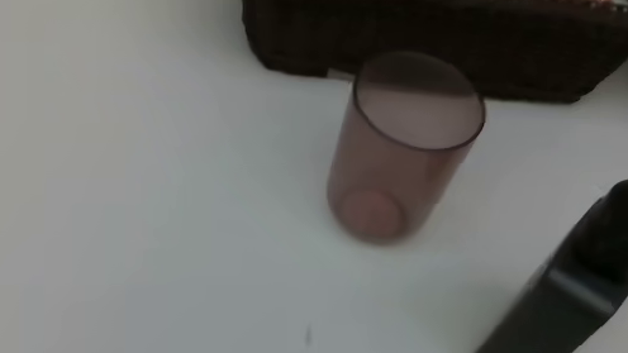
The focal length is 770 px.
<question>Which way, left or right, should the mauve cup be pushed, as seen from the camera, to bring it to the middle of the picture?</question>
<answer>Left</answer>
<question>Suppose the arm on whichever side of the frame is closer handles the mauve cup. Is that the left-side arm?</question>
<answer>No</answer>
